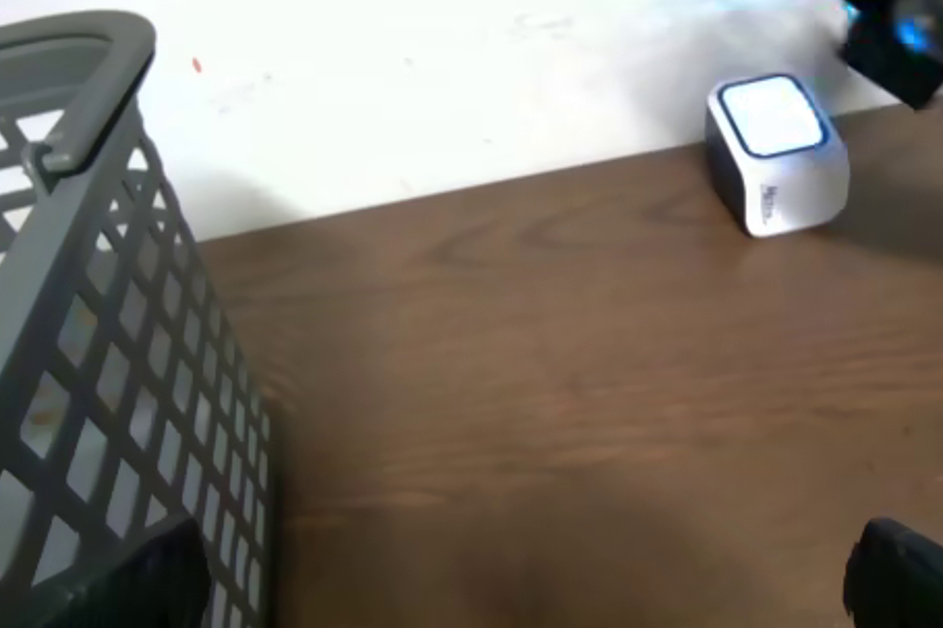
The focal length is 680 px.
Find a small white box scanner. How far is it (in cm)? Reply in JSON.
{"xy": [776, 148], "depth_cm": 53.5}
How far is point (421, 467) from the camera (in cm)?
44.4
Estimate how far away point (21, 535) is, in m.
0.175
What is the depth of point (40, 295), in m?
0.189
